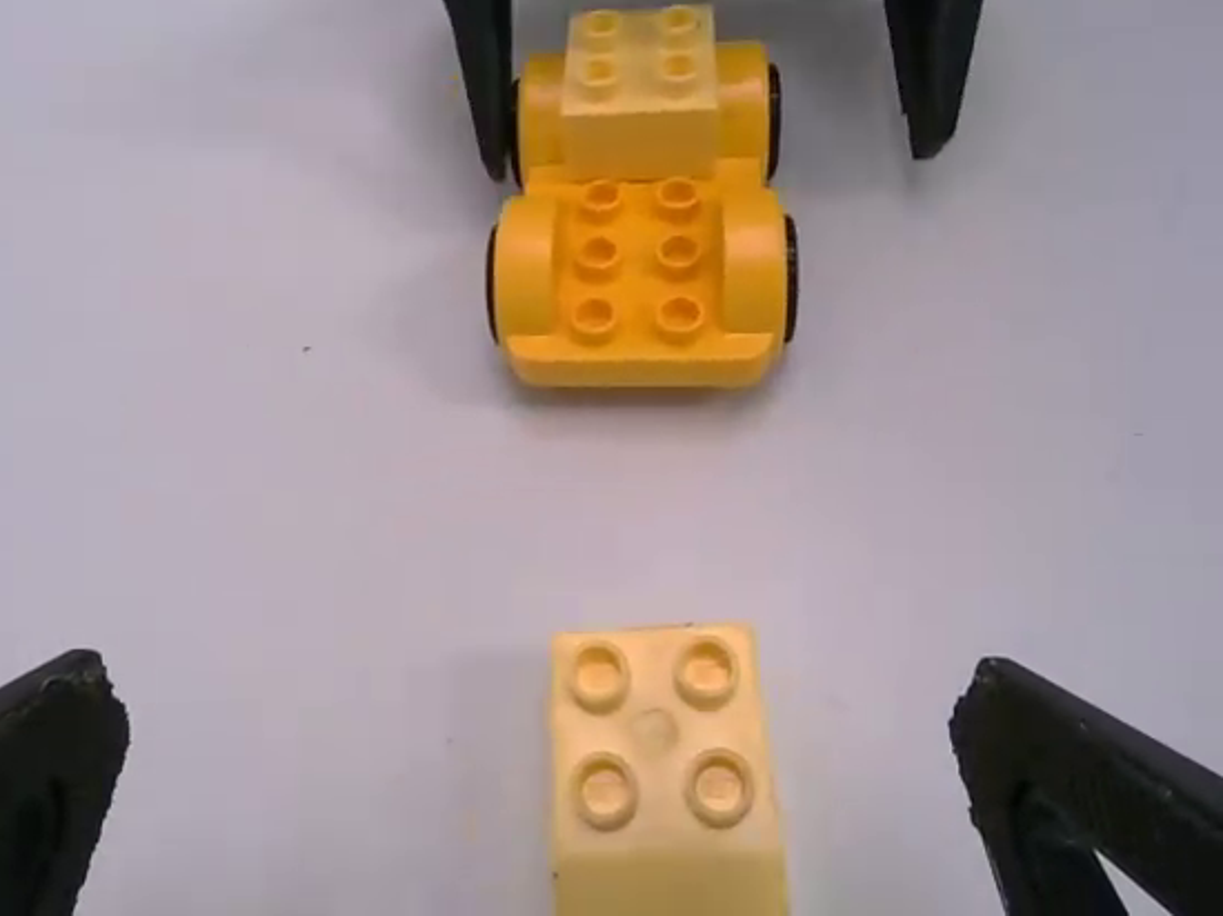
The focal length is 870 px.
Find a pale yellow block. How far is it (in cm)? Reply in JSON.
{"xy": [641, 70], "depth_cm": 18.2}
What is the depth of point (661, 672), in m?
0.13
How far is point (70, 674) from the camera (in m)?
0.09
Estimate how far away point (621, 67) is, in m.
0.18
